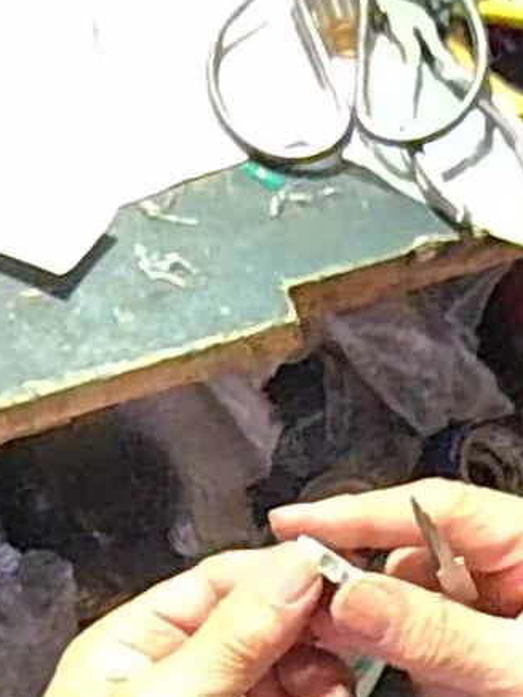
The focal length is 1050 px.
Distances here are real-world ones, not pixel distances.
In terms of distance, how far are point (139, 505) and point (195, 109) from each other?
0.539ft

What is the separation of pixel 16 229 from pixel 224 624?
0.15 m

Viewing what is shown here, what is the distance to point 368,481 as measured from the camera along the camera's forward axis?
0.48 meters

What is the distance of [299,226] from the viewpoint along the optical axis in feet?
1.21

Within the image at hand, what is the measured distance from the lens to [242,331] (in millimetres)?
337

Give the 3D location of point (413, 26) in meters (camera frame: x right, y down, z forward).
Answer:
(0.058, -0.123, 0.414)

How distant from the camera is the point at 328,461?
18.54 inches

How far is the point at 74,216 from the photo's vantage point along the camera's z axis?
1.177 feet

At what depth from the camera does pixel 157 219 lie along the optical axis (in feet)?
1.19

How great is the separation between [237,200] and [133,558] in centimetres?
15.8

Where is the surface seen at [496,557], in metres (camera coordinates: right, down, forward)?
(0.067, 0.060, 0.298)

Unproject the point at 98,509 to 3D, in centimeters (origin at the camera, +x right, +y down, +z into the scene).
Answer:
(-7.0, 6.9, 44.2)

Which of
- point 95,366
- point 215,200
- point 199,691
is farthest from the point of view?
point 215,200

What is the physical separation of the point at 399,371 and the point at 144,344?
0.513ft

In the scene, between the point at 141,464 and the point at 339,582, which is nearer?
the point at 339,582

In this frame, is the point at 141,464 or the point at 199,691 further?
the point at 141,464

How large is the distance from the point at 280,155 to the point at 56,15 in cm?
11.5

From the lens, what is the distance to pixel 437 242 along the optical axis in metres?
0.36

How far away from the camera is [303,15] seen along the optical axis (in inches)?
16.53

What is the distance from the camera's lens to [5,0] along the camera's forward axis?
1.400ft

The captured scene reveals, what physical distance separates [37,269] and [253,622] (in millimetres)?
137

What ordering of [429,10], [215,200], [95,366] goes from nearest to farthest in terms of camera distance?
[95,366], [215,200], [429,10]
